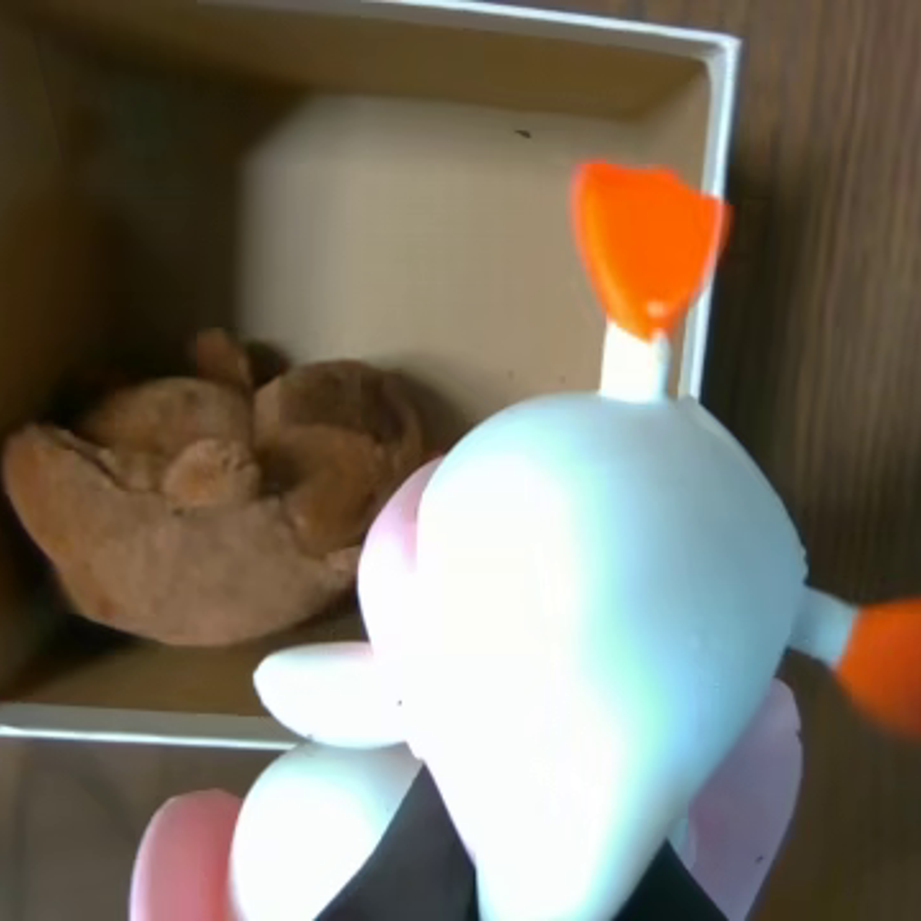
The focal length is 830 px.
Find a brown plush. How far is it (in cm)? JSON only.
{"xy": [198, 500], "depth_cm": 21.5}
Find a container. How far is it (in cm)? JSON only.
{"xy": [272, 170], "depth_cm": 29.0}
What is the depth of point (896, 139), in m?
0.302
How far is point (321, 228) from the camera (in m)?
0.295
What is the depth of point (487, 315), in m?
0.305
